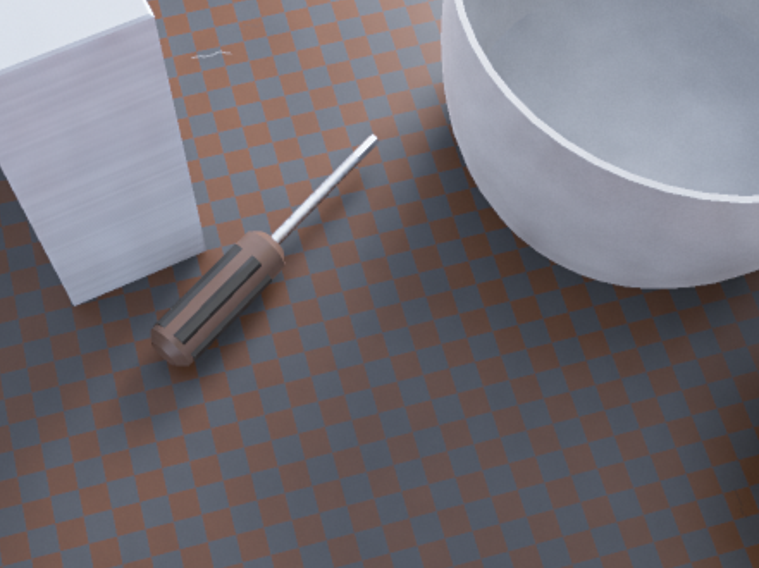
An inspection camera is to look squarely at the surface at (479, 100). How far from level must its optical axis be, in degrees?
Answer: 1
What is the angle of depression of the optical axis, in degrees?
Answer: 65
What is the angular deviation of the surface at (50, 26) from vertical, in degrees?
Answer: 90
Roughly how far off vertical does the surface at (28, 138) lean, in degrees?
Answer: 0
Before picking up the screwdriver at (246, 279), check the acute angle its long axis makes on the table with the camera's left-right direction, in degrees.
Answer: 50
